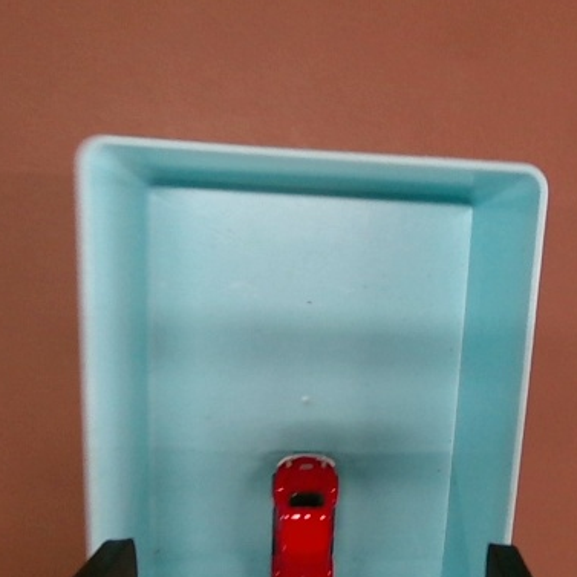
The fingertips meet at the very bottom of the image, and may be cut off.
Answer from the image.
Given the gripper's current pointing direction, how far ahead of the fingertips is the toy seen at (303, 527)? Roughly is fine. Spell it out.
twenty-one centimetres

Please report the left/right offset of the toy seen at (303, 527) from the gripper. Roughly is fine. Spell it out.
left two centimetres

